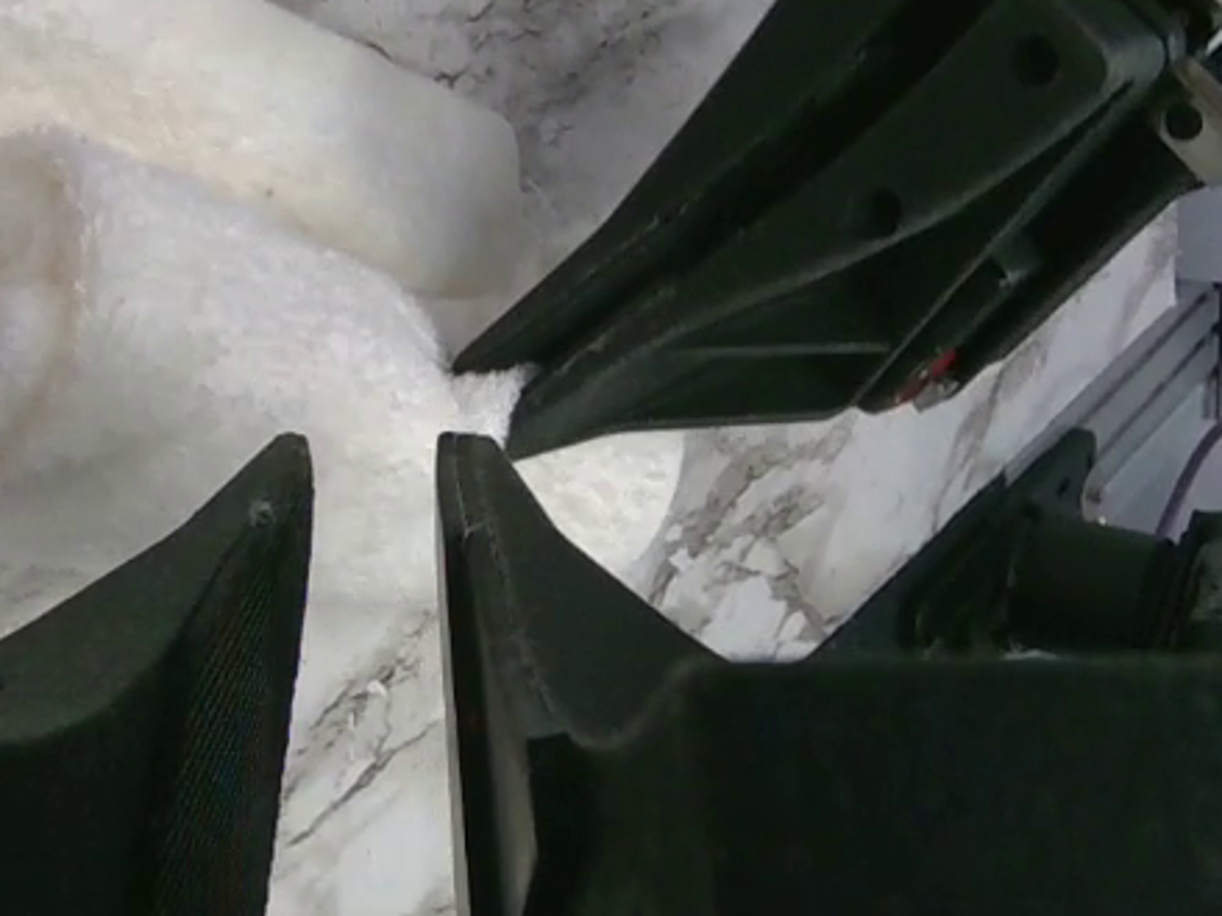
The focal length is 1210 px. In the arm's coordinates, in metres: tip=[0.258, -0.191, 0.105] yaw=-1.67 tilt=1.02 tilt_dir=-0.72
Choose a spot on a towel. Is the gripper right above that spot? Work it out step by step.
Towel: at (162, 207)
Spot straight below the gripper: (200, 413)
Gap right in the picture ≈ -0.002 m
Gap up in the picture ≈ 0.030 m
Picture right, in the arm's axes = (cos(yaw), sin(yaw)) = (cos(-1.67), sin(-1.67)) = (-0.099, -0.995)
Picture up, in the arm's axes = (-sin(yaw), cos(yaw)) = (0.995, -0.099)
Move = gap right × picture right + gap up × picture up = -0.002 × (-0.099, -0.995) + 0.030 × (0.995, -0.099) = (0.030, -0.001) m
Goal = tip + move = (0.258, -0.191) + (0.030, -0.001) = (0.288, -0.192) m
Distance to move = √(0.030² + (-0.001)²) = 0.030 m
Lined up (within 0.02 m)? 0.030 ≥ 0.02, so no
